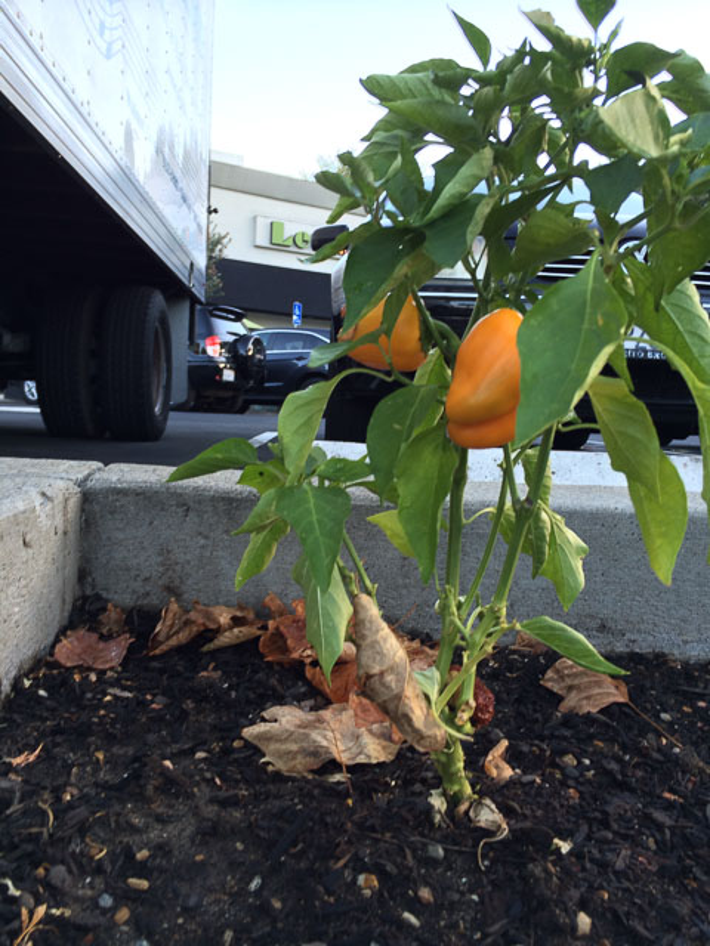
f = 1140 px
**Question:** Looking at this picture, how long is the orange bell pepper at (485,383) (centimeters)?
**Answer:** 9.3 cm.

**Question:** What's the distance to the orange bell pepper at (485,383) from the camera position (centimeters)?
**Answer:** 74.5 cm.

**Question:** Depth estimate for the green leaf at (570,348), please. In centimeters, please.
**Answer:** 64.8 cm.

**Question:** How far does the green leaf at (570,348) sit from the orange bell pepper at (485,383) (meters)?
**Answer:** 0.104 m.

